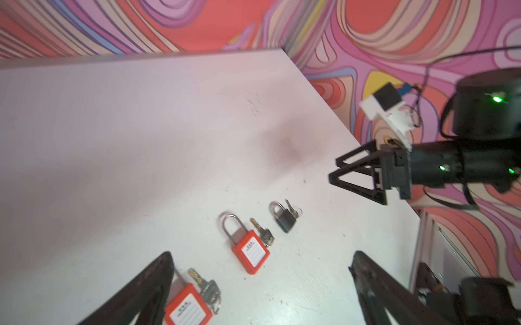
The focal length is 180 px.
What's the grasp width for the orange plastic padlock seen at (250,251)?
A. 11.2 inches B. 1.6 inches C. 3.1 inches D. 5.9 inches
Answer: B.
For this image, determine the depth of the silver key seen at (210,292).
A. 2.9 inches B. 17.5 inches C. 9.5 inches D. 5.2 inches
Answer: C.
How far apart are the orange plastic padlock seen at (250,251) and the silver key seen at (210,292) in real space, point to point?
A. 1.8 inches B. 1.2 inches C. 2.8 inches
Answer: C.
